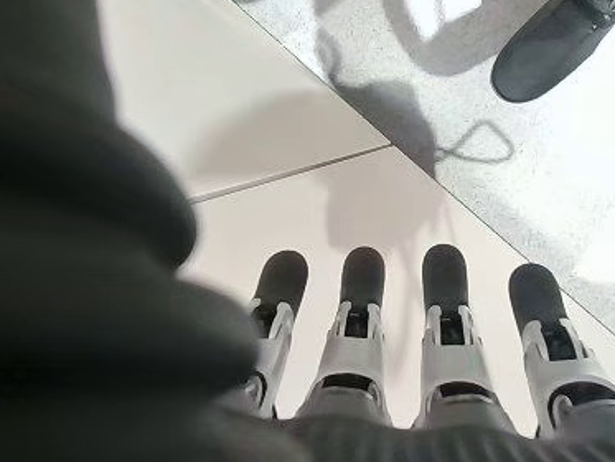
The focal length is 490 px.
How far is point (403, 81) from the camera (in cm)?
53.5
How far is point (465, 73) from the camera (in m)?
0.52
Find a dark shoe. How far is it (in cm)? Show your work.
Position in the image: (559, 38)
Edge pixels: (545, 5), (592, 52)
Apparent span = √((592 − 545)² + (52 − 5)²) = 66 px
Real span ≈ 6.3 cm
Depth = focal length × real span / apparent span = 490 × 6.3 / 66 = 46.8 cm
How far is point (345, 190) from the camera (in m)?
0.32
